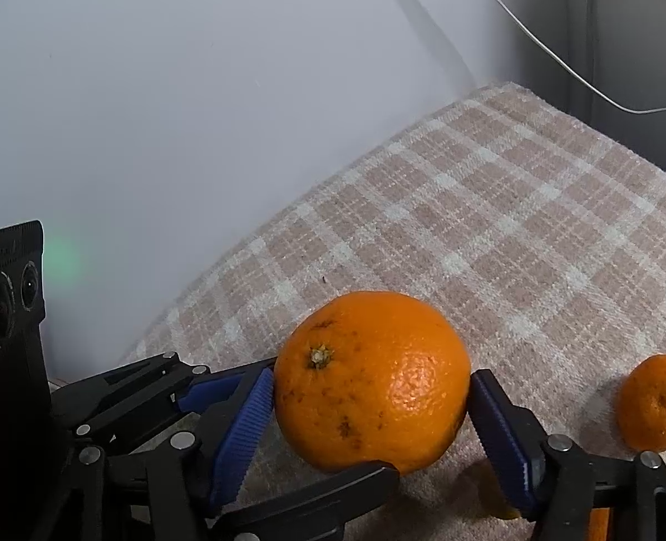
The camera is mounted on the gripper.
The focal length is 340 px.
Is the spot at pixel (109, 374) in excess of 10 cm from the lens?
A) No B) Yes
B

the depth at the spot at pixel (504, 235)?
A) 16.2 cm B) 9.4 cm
A

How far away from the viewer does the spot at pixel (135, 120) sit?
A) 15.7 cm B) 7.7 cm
A

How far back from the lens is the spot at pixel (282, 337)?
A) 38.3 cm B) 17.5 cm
B

